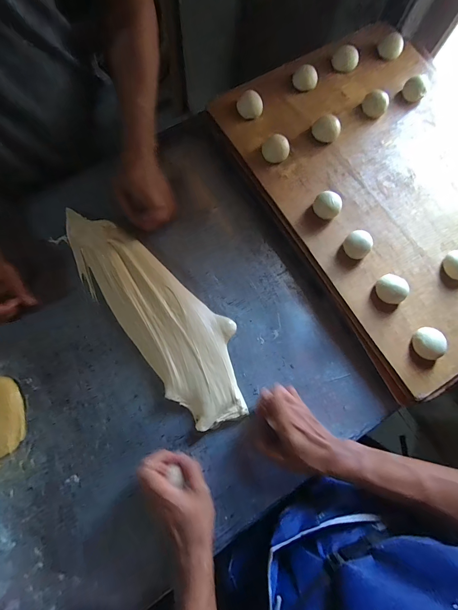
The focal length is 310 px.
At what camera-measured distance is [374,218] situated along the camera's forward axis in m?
0.506

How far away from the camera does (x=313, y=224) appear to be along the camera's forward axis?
493mm

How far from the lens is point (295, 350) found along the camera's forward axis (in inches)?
19.30

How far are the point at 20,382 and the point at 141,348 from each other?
0.184 m

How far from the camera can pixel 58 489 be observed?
42.3cm

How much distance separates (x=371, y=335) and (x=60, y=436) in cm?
47.8

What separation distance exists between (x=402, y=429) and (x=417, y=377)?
3.514 ft

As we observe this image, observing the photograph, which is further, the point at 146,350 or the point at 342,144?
the point at 342,144

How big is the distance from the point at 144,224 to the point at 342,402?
1.391ft

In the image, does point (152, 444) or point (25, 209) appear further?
point (25, 209)

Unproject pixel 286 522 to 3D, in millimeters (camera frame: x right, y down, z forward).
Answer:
(75, 284, 401)

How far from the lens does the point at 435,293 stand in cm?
48.1

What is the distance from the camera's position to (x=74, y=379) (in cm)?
46.3

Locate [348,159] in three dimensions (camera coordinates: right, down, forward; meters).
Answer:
(0.208, -0.252, 0.533)

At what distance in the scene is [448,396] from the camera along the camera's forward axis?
43.71 inches

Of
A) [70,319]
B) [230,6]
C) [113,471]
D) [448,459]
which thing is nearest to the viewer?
[113,471]

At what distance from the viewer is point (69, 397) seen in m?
0.456

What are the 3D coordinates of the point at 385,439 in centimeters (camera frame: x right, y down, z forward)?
(66.7, 57.4, 130.9)

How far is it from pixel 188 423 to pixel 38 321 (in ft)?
0.912

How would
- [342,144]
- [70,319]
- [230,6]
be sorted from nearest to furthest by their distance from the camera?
[70,319] → [342,144] → [230,6]

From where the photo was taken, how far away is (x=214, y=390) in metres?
0.452

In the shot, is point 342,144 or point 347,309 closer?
point 347,309

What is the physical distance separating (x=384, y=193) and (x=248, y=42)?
94.4 cm
